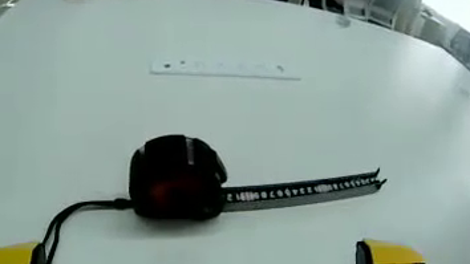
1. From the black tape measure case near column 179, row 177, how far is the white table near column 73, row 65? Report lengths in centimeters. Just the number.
34.9
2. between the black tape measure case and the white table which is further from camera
white table
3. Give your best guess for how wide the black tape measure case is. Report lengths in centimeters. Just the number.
8.6
